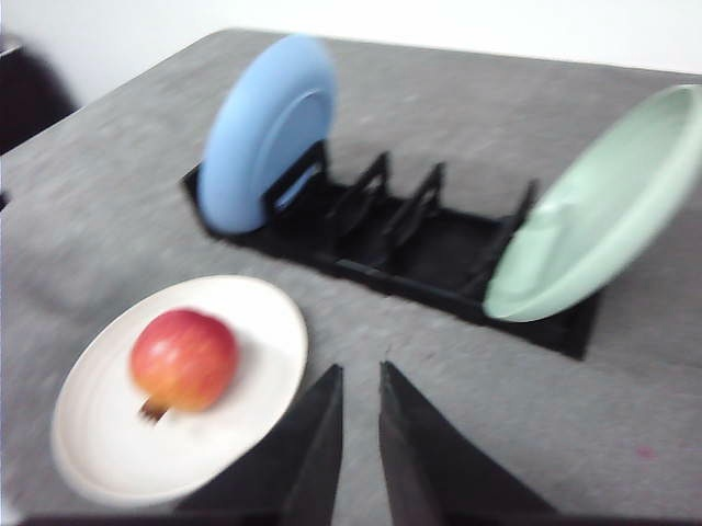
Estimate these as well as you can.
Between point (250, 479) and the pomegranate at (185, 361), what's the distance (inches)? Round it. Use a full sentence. The pomegranate at (185, 361) lies at a distance from point (250, 479) of about 12 inches.
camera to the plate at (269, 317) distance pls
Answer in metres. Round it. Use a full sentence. Relative to the camera, the plate at (269, 317) sits at a depth of 0.44 metres.
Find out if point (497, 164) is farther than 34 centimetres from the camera yes
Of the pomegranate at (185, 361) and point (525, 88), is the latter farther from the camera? yes
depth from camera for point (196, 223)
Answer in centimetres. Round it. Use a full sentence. The distance between the lens and point (196, 223) is 59 centimetres.
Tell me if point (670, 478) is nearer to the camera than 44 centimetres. yes
